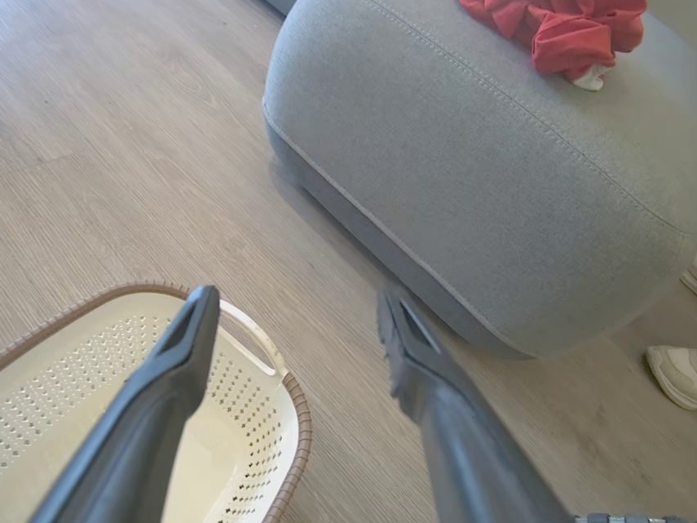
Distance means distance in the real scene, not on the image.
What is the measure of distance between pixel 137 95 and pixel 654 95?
800 millimetres

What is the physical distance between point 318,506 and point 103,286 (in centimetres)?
37.6

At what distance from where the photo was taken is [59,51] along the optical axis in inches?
26.56

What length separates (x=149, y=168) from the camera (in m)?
0.62

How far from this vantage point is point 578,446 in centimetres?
65.3

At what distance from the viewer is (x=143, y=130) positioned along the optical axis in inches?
25.72

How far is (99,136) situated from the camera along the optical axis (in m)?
0.61

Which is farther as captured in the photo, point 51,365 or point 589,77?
point 589,77

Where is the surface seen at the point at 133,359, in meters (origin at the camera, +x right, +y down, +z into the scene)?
(-0.234, 0.106, 0.413)

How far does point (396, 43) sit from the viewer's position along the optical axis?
1.490ft

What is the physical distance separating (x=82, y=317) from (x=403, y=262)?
415mm

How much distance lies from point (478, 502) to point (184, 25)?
107.0 centimetres

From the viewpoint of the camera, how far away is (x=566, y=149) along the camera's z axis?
1.393 ft

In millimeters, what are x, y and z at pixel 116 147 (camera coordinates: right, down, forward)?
(-382, -188, 612)

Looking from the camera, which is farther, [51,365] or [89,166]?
[89,166]

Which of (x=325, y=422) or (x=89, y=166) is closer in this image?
(x=325, y=422)

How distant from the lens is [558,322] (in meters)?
0.50

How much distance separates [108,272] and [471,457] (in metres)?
0.55

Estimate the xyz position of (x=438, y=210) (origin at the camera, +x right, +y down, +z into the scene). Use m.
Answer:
(0.111, -0.065, 0.510)

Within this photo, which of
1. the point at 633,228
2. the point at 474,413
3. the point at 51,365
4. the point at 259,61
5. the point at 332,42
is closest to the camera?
the point at 474,413

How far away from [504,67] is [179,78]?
62.5 centimetres

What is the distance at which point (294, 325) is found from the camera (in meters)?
0.57

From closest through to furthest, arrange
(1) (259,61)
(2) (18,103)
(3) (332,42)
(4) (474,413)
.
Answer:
(4) (474,413), (3) (332,42), (2) (18,103), (1) (259,61)
